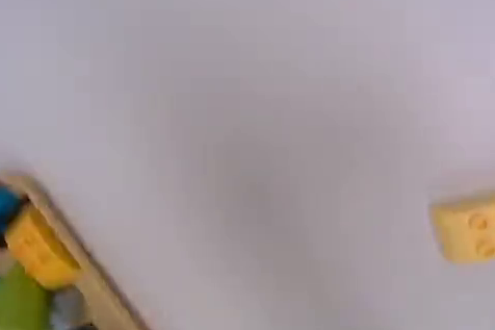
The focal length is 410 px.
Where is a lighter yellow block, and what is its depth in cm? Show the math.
Position in the image: (483, 228)
Edge pixels: (476, 197), (489, 259)
Span in the image = sqrt((489 - 476)^2 + (259 - 197)^2) = 63 px
Actual span: about 3.6 cm
Depth = focal length * actual span / span in the image = 410 * 3.6 / 63 = 23.4 cm
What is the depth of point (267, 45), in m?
0.240
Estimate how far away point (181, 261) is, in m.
0.295
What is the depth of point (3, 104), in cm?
29.1
